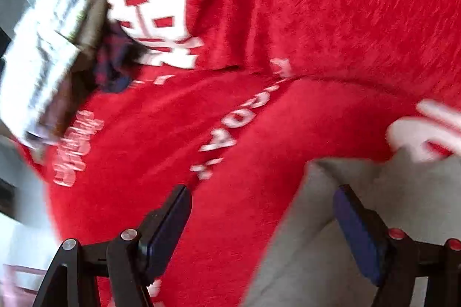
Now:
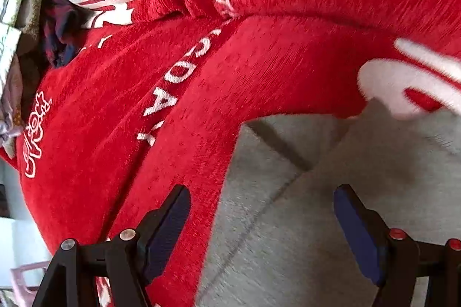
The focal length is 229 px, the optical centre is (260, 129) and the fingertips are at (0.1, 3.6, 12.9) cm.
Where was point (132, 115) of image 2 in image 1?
[188, 149]
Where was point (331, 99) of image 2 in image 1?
[366, 149]
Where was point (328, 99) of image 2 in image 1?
[364, 149]
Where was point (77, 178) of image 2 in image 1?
[121, 197]
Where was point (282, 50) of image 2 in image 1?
[328, 109]
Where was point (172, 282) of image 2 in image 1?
[207, 297]
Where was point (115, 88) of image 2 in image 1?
[171, 123]
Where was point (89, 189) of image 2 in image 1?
[133, 208]
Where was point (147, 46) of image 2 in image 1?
[204, 92]
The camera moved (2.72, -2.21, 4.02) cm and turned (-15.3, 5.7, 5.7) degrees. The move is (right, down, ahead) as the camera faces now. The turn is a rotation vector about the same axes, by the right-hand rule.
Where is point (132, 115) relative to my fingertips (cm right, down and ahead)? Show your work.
Same point in image 1: (188, 149)
Lens distortion: too large to triangulate
Depth ≈ 22.5 cm
Right of the camera ≈ -14.3 cm
Down from the camera ≈ -1.5 cm
From the fingertips = (right, down, depth) - fingertips = (-14.3, -1.5, 22.5) - (0.1, 3.6, 12.9) = (-14.4, -5.1, 9.6) cm
Between the fingers? no
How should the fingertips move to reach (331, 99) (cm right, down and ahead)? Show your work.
Same point in image 1: (366, 149)
Lens distortion: too large to triangulate
Depth ≈ 17.2 cm
Right of the camera ≈ 5.5 cm
Down from the camera ≈ -2.3 cm
From the fingertips = (right, down, depth) - fingertips = (5.5, -2.3, 17.2) - (0.1, 3.6, 12.9) = (5.4, -5.9, 4.3) cm
Between the fingers? no
